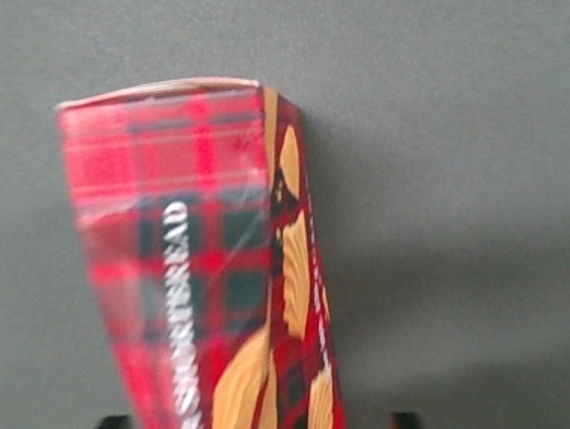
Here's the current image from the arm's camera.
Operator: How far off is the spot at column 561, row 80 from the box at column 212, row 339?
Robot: about 6 inches
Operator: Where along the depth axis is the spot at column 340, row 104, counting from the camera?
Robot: about 8 inches
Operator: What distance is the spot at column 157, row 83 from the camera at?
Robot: about 8 inches
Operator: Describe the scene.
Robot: A red tartan package with the word "SHORTBREAD" on it is on a plain grey surface. Golden shortbread pieces are pictured on it, and its lower part runs out of the frame. Two dark tips show at the bottom edge of the view, one on each side of the package.
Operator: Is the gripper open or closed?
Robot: It looks open.
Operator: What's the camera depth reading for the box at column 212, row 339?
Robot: about 4 inches
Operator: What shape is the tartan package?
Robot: It is a long box shape with flat sides and straight edges.
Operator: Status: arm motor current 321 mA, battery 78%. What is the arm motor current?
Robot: The arm motor current is 321 mA.
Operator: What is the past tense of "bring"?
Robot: Brought
